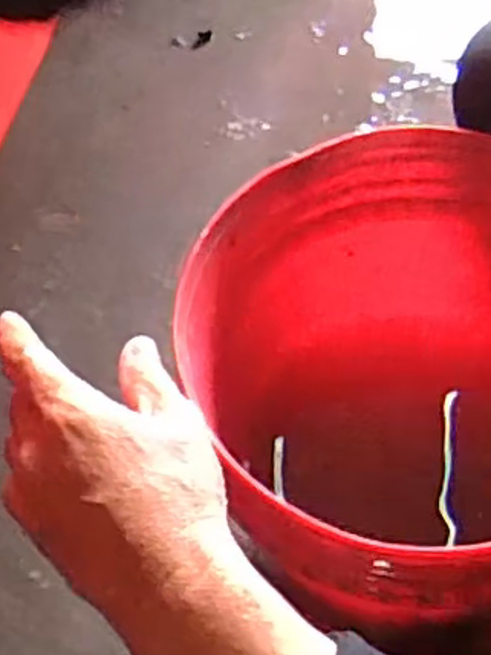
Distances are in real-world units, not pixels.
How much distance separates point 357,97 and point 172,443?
90.7 cm

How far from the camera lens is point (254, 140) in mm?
1159

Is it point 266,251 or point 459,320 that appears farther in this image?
point 459,320

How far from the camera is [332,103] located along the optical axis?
118.6cm

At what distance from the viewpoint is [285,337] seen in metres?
0.786

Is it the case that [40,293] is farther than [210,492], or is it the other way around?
[40,293]

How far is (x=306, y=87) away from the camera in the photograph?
46.09 inches

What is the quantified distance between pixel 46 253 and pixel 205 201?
0.208 metres

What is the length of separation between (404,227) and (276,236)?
105mm

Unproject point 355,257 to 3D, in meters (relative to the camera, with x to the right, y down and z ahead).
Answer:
(0.089, -0.056, 0.722)

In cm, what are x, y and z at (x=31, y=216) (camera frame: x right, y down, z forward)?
(-24.9, -13.0, 106.5)

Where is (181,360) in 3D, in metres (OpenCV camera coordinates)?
(-0.039, 0.020, 0.556)

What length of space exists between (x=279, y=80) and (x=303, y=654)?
0.938 m

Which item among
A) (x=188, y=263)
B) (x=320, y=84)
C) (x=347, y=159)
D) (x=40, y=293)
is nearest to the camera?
(x=188, y=263)

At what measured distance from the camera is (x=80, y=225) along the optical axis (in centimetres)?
108.1

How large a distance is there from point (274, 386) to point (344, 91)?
1.694ft

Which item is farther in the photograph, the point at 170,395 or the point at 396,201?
the point at 396,201

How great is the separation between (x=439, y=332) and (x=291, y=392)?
0.491 ft

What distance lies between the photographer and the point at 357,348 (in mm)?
802

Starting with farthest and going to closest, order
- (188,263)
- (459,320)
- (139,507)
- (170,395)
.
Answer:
1. (459,320)
2. (188,263)
3. (170,395)
4. (139,507)

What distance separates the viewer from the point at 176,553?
0.338 metres

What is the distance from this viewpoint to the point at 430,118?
1.155m

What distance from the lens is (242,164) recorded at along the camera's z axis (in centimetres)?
115.4
